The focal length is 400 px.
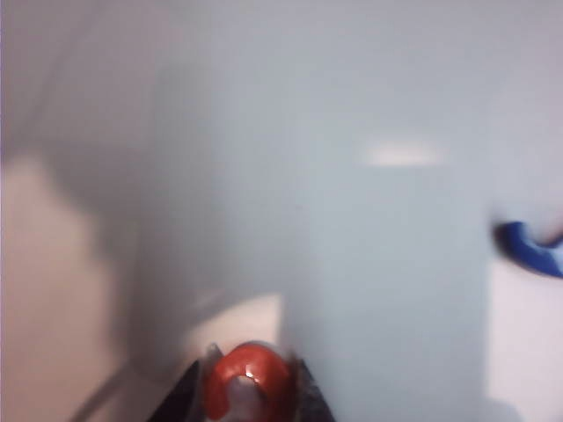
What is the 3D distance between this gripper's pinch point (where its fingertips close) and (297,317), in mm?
16

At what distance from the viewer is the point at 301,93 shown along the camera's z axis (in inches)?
4.05

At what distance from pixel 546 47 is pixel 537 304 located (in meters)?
0.060

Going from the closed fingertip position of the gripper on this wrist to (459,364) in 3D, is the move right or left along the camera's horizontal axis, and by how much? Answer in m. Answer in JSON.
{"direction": "right", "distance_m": 0.048}

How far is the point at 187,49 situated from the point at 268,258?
0.061m

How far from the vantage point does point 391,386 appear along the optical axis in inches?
3.65

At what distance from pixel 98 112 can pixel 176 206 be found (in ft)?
0.116

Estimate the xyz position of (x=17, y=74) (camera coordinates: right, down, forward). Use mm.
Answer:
(-78, -39, 116)

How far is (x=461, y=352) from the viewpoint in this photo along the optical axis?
9.1 cm

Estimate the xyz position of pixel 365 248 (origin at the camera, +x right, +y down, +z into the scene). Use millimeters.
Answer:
(19, 9, 97)

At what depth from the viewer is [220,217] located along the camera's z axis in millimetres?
103

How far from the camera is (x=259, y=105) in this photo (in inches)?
4.11

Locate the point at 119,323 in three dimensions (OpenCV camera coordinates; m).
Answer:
(-0.043, 0.029, 0.104)

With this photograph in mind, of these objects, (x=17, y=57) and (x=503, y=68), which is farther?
(x=17, y=57)

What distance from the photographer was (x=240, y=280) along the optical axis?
10.1cm

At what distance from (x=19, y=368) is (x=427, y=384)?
0.342ft

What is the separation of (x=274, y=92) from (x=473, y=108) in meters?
0.049

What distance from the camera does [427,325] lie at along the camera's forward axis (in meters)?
0.093

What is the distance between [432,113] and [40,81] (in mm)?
108

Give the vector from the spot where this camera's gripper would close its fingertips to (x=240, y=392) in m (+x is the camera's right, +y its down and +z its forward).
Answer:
(-0.002, 0.007, 0.001)

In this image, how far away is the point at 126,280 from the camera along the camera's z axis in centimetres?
10.5

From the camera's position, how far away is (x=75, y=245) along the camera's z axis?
10.8cm
